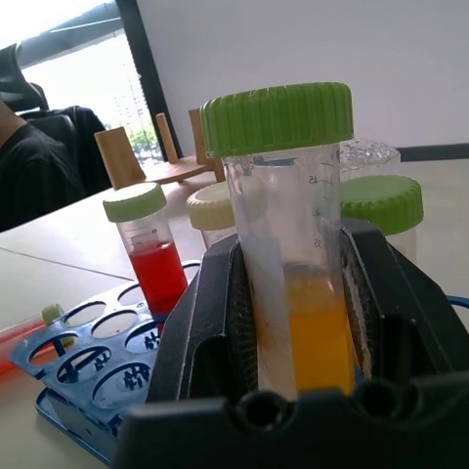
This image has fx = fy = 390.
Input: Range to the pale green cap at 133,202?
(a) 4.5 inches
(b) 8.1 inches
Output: (b) 8.1 inches
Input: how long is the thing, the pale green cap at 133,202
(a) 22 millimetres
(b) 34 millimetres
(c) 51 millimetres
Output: (b) 34 millimetres
